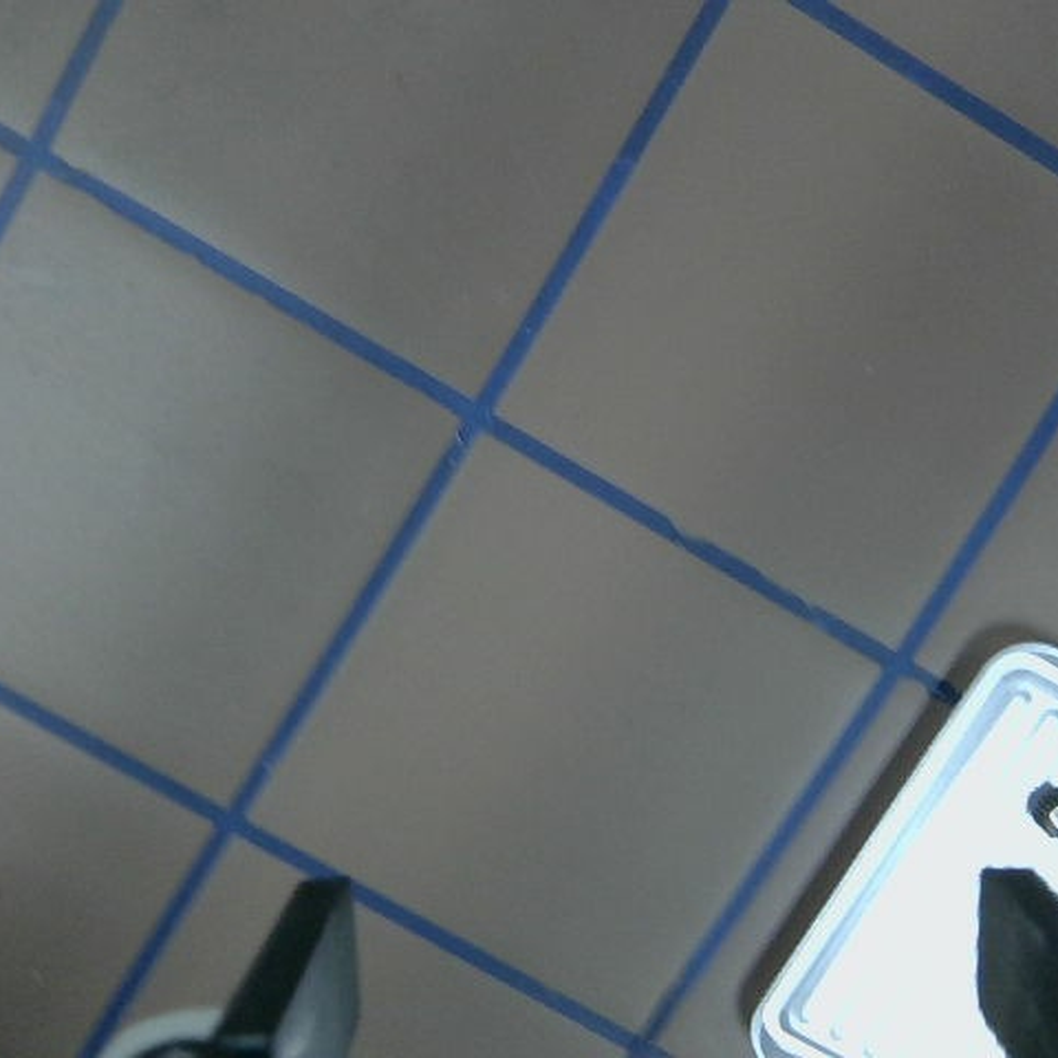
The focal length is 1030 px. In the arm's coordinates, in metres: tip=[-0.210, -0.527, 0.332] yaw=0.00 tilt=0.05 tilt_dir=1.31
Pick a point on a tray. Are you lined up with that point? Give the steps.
Tray: pixel (933, 929)
Going straight down, the gripper lands at: (603, 602)
Gap right in the image ≈ 0.163 m
Gap up in the image ≈ -0.169 m
Image right, in the arm's axes = (cos(yaw), sin(yaw)) = (cos(0.00), sin(0.00)) = (1.000, 0.000)
Image up, in the arm's axes = (-sin(yaw), cos(yaw)) = (0.000, 1.000)
Move = gap right · image right + gap up · image up = 0.163 · (1.000, 0.000) + (-0.169) · (0.000, 1.000) = (0.163, -0.169) m
Goal = tip + move = (-0.210, -0.527) + (0.163, -0.169) = (-0.047, -0.696) m
Length of the move = √(0.163² + (-0.169)²) = 0.235 m
Lined up (within 0.02 m)? 0.235 ≥ 0.02, so no
